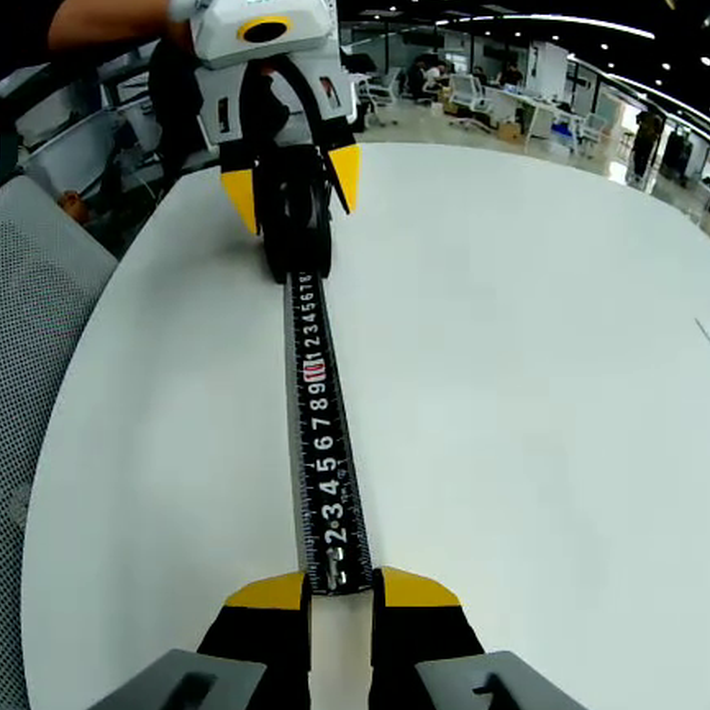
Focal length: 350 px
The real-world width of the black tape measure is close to 0.024 m.
